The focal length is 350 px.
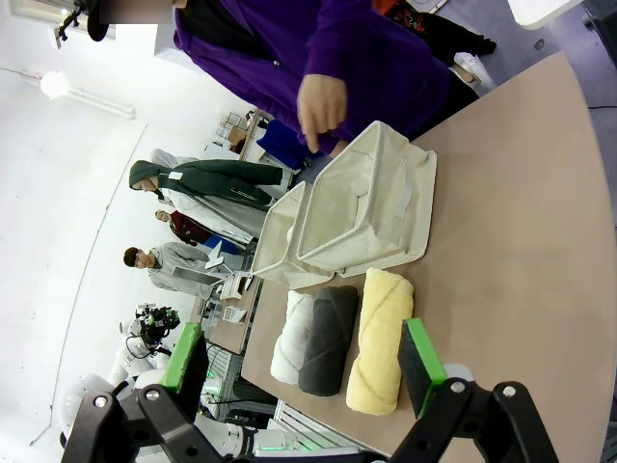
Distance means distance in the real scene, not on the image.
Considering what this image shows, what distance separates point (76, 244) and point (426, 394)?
19.092ft

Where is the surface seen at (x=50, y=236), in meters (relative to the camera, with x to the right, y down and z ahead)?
(-4.015, -0.041, 4.384)

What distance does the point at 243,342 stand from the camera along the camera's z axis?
6.534 feet

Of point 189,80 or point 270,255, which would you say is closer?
point 270,255

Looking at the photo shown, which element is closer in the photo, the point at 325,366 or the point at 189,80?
the point at 325,366

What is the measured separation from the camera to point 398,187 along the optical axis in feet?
1.880

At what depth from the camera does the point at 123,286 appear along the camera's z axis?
16.137 feet

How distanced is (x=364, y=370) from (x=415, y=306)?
134 millimetres

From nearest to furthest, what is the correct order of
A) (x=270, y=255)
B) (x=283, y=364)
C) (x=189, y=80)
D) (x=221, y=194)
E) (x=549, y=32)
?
(x=283, y=364) → (x=270, y=255) → (x=549, y=32) → (x=221, y=194) → (x=189, y=80)

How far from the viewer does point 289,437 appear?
99.5 cm

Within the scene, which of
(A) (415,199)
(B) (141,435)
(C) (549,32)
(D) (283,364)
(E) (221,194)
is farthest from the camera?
(E) (221,194)

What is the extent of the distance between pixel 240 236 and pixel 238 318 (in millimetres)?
530

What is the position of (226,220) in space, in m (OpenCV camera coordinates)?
(-0.511, -0.116, 2.104)

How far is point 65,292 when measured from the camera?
4344 millimetres

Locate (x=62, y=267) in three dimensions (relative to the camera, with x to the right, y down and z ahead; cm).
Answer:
(-378.1, 43.2, 440.6)

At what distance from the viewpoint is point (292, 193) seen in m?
0.939

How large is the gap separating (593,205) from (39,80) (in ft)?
22.514

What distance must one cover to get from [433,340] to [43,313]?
18.258ft

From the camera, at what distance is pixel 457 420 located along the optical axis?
81 millimetres

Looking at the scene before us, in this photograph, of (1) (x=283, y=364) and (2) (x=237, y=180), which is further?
(2) (x=237, y=180)

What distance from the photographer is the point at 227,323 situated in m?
2.479

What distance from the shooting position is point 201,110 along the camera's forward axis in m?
4.503

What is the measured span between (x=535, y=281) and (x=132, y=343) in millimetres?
1179
